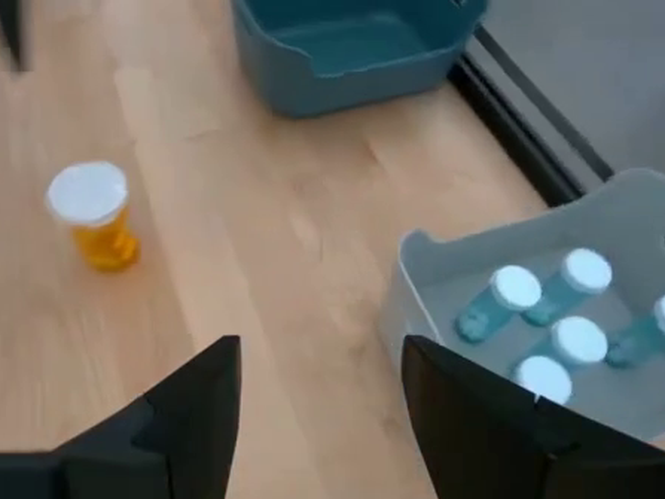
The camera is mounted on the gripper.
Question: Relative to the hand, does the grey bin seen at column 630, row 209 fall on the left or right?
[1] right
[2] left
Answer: [1]

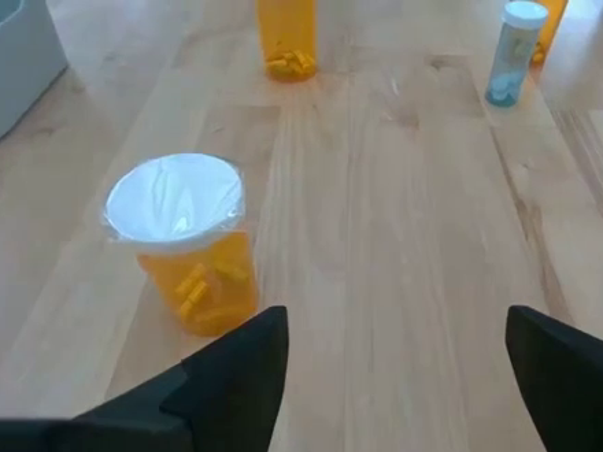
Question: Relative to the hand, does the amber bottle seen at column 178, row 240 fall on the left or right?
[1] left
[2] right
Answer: [1]

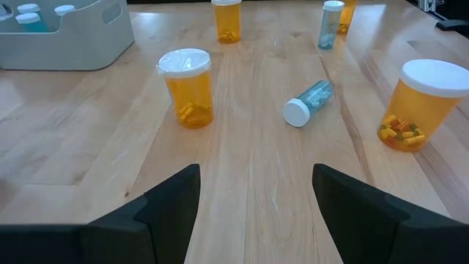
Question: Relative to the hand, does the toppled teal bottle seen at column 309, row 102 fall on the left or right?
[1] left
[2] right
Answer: [2]

